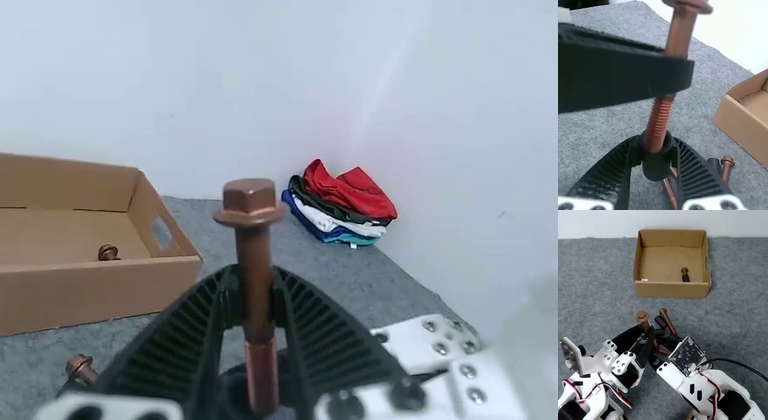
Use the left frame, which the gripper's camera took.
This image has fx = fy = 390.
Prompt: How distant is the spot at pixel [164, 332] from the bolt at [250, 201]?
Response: 3.9 cm

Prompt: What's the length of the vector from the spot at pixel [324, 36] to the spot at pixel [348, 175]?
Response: 28.3 cm

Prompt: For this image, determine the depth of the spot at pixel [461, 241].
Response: 68.0 cm

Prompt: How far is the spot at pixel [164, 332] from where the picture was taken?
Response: 9.2 cm

